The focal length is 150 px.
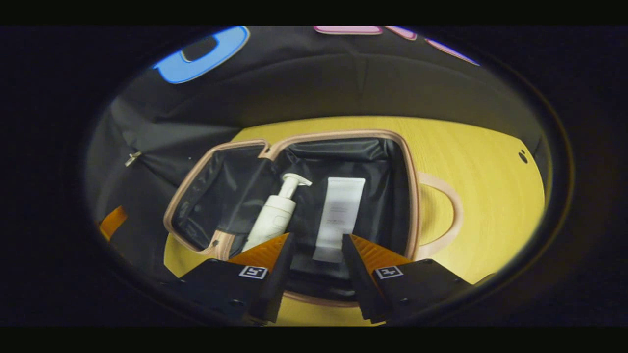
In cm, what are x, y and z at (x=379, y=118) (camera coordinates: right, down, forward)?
(17.7, -21.7, 33.2)

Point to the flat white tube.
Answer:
[339,215]

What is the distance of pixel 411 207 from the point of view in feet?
0.46

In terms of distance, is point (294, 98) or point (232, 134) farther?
point (232, 134)

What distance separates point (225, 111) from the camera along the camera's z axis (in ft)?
1.24

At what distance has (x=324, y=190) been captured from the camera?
9.37 inches

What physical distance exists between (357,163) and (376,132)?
0.07 meters

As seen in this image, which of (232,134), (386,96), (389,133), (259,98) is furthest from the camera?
(232,134)

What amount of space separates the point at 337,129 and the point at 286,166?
0.18 meters

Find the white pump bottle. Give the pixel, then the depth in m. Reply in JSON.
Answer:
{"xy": [274, 215], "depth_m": 0.197}

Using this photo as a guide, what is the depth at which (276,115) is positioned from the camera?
0.41 metres

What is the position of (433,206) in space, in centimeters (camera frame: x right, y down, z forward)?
(19.4, 3.3, 17.6)

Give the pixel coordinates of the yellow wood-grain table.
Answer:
(490, 147)

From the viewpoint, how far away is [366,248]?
0.11 meters

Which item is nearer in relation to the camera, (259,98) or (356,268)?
(356,268)

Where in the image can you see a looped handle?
[458, 215]

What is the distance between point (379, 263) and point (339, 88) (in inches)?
14.89

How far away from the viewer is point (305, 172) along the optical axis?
0.27 metres

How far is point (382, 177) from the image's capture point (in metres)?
0.22

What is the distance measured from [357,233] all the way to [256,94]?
17.55 inches

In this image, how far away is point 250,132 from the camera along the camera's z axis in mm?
476
